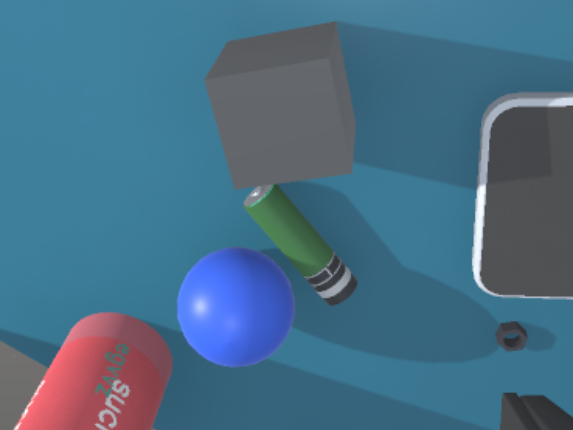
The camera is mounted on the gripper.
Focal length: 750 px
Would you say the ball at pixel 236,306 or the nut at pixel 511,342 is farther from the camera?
the nut
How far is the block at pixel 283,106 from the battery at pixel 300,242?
6.5 cm
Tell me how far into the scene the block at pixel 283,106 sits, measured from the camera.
21.4 cm
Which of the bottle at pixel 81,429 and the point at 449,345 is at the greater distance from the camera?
the point at 449,345
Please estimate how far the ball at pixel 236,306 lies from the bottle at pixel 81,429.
6.7 cm
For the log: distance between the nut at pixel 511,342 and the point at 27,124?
19.7 cm
